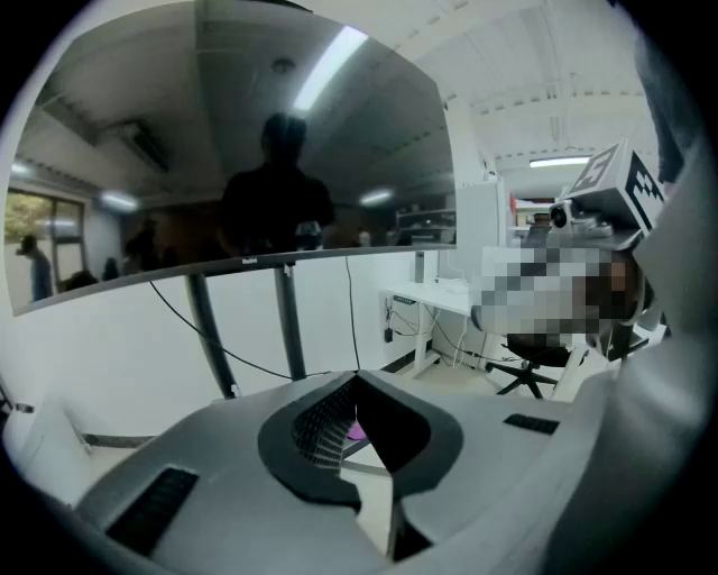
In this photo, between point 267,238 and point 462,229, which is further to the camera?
point 462,229

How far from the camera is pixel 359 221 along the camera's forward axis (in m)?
0.324

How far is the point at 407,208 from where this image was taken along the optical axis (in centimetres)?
38.7

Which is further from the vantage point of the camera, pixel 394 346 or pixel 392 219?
pixel 394 346

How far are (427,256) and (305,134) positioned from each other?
119.8cm

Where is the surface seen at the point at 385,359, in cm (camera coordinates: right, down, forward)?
(20.7, 55.6, 120.4)

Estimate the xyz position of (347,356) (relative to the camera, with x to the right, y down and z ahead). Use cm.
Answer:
(-6.5, 43.9, 100.6)

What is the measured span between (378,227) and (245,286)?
2.128ft

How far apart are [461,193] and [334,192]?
4.134ft

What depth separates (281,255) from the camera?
25.6 centimetres

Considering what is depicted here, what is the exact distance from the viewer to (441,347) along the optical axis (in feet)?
4.427

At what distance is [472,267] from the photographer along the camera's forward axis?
1108 millimetres

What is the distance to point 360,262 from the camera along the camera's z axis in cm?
94.7

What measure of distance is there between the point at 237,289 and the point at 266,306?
153 mm

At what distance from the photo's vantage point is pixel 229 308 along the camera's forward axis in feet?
2.128

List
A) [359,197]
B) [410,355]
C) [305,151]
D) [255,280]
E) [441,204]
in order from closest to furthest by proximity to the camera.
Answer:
[305,151], [359,197], [441,204], [255,280], [410,355]

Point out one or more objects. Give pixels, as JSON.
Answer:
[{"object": "purple cloth", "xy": [357, 429]}]

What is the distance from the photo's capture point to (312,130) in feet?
0.767
